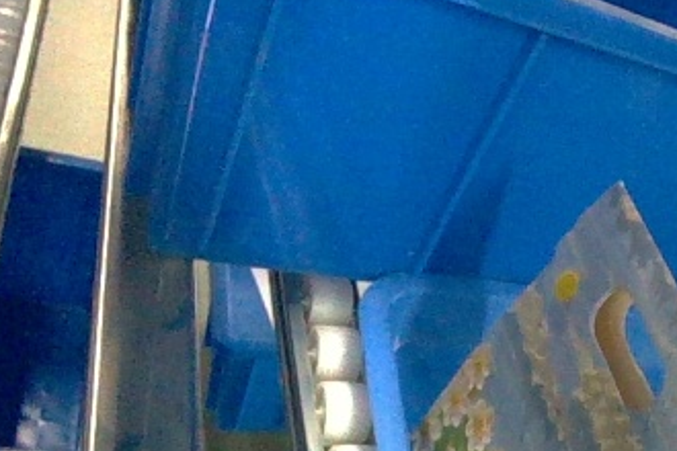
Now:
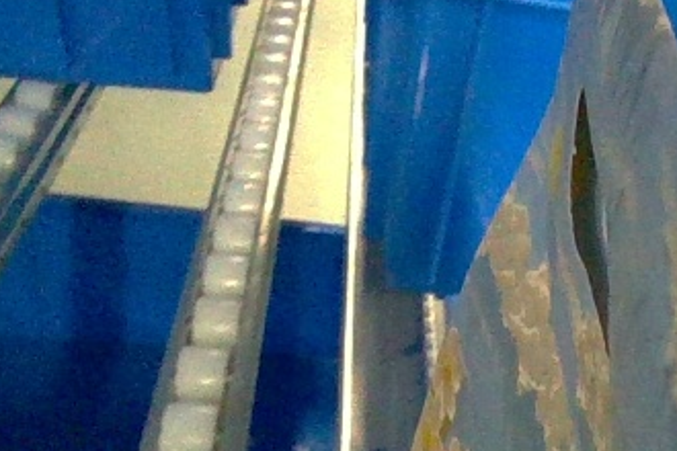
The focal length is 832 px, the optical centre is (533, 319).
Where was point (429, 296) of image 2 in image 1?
[200, 263]
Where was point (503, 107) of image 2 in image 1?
[299, 70]
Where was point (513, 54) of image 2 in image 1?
[315, 14]
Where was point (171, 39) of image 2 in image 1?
out of view
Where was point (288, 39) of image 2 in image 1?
out of view
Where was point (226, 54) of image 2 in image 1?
out of view
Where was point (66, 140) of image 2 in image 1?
out of view
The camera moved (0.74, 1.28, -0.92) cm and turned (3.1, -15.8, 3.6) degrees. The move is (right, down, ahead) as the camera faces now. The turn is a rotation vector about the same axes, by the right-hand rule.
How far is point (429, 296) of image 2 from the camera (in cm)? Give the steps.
Match in image 1: (200, 263)
Lens distortion: small
With the camera's turn undone = (200, 263) rotated by (-3.1, 15.8, -3.6) degrees = (444, 323)
Parallax in y = 323 - 296 = 27 px
Pixels from centre = 323 - 319 = 4 px
Depth = (focal length × move down - pixels from centre × move ahead) / parallax = (832 × 1.28 - 4 × (-0.92)) / 27 = (1064.96 - (-3.68)) / 27 = 1068.64 / 27 = 39.6 cm
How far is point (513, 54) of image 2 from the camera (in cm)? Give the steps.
Match in image 1: (315, 14)
Lens distortion: small
With the camera's turn undone = (315, 14) rotated by (-3.1, 15.8, -3.6) degrees = (535, 80)
Parallax in y = 80 - 54 = 26 px
Pixels from centre = 80 - 319 = -239 px
Depth = (focal length × move down - pixels from centre × move ahead) / parallax = (832 × 1.28 - (-239) × (-0.92)) / 26 = (1064.96 - 219.88) / 26 = 845.08 / 26 = 32.5 cm
